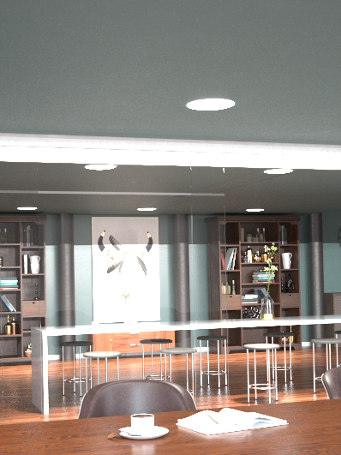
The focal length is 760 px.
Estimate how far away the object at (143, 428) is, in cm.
214.6
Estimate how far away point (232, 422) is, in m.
2.264
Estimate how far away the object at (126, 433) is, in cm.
213.8
